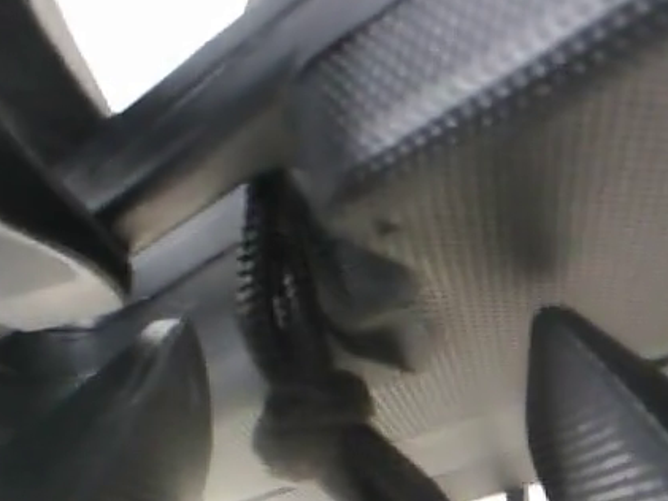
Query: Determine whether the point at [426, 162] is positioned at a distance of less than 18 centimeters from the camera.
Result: Yes.
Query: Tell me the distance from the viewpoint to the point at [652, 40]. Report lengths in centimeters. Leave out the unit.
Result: 8
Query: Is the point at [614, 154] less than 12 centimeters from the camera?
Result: Yes.
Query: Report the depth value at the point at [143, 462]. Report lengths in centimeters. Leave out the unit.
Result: 10
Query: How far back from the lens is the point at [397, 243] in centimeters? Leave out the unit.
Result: 11
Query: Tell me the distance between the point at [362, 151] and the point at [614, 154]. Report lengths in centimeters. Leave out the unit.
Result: 3
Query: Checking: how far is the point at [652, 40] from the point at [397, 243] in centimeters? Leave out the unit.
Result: 4
